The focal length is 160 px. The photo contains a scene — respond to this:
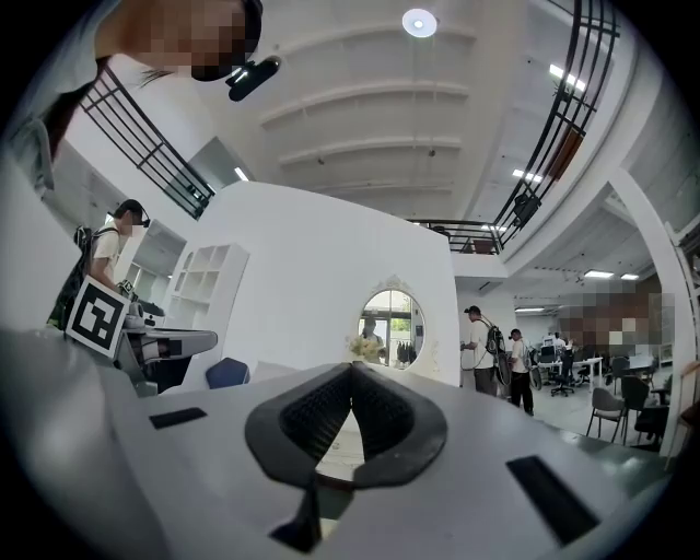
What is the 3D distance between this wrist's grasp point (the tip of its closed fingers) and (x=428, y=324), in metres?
1.08

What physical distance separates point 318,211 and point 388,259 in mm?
935

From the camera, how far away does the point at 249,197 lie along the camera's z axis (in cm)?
215.8

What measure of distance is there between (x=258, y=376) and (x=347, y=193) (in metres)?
5.72

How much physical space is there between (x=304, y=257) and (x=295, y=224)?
0.46 m

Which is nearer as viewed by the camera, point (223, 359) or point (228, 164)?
point (223, 359)

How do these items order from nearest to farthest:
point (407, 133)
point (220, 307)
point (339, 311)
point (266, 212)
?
point (339, 311) < point (220, 307) < point (266, 212) < point (407, 133)

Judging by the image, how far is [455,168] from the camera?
3.84 meters

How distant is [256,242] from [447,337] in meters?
2.02

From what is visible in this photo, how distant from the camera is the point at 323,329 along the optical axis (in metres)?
1.17

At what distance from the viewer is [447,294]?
3.515ft

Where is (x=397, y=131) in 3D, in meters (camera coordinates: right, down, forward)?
(1.323, -4.010, 3.392)

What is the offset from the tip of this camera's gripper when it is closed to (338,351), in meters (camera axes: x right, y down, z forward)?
(-0.057, 0.426, 0.986)

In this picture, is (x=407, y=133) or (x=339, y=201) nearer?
(x=339, y=201)

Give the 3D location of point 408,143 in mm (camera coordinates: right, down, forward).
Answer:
(1607, -3674, 3471)

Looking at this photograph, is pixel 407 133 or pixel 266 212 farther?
pixel 407 133

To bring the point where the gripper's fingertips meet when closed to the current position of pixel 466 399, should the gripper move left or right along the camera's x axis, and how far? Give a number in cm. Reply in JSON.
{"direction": "right", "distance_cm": 6.1}

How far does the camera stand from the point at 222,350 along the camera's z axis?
1.29 m

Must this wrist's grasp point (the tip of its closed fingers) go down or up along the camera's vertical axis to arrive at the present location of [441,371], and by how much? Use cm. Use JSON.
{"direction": "down", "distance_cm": 50.9}

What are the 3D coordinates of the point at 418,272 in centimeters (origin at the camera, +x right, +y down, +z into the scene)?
(52.7, -7.2, 117.7)

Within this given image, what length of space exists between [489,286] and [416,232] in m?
3.05

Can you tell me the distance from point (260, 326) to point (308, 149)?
16.692ft

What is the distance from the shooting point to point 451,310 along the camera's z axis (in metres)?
1.03

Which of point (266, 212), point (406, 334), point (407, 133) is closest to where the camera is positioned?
point (406, 334)

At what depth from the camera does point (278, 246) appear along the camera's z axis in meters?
1.59

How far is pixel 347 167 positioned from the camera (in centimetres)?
448.9

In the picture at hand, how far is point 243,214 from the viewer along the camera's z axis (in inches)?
78.95
